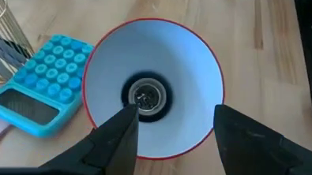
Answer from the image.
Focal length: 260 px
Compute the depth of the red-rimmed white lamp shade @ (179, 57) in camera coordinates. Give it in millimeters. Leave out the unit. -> 241
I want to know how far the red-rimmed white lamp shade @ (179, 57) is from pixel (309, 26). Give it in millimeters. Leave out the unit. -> 310
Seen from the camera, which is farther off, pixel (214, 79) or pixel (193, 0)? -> pixel (193, 0)
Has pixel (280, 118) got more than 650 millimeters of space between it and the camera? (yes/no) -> No
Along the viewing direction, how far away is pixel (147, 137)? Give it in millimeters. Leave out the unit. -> 229
